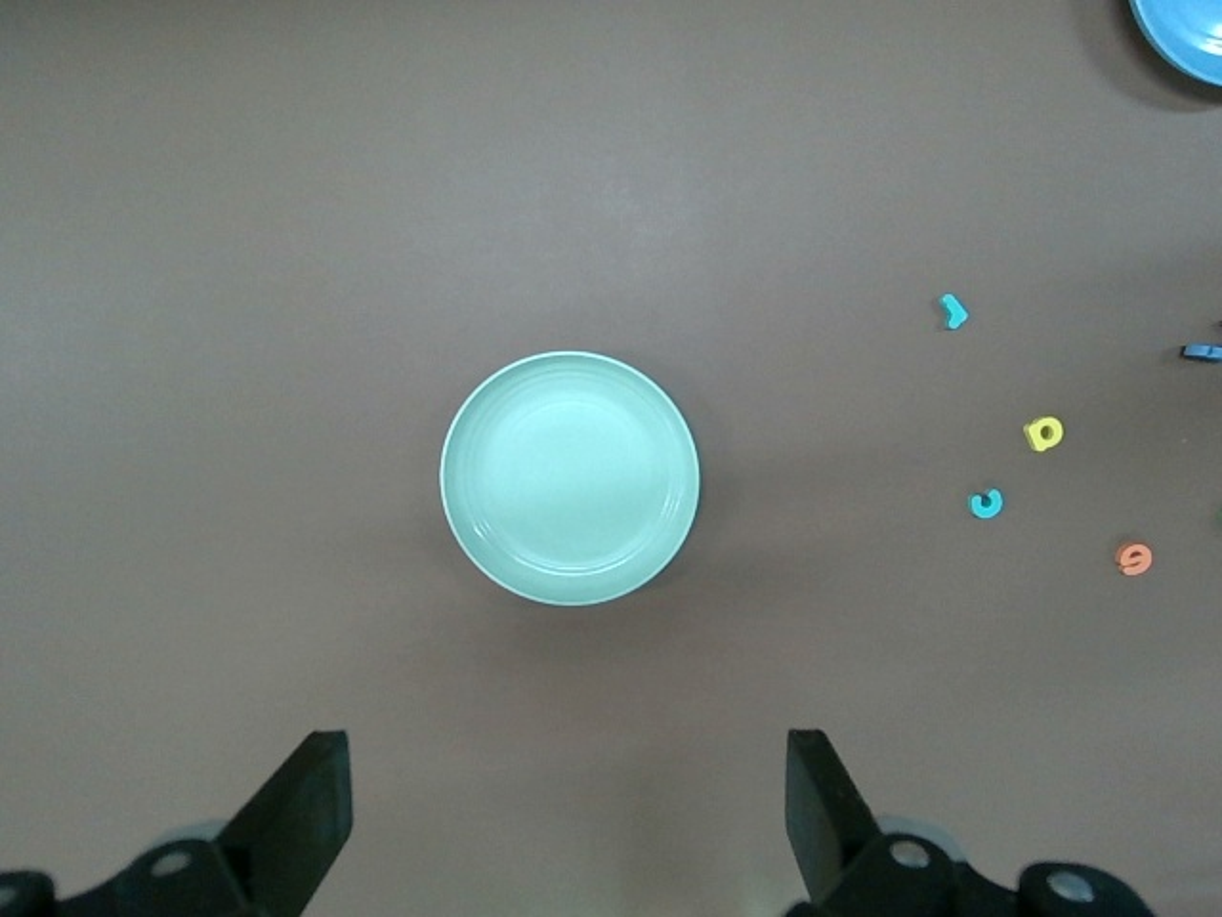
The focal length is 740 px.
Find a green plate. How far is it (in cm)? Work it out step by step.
Pixel: (569, 467)
Edge pixels: (442, 478), (697, 478)
Size in pixels = 697 - 442 = 255 px
Real size: about 19.6 cm
Depth = focal length * real size / size in pixels = 740 * 19.6 / 255 = 56.9 cm
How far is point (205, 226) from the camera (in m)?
0.554
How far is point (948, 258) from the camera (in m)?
0.561
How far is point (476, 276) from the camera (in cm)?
56.2
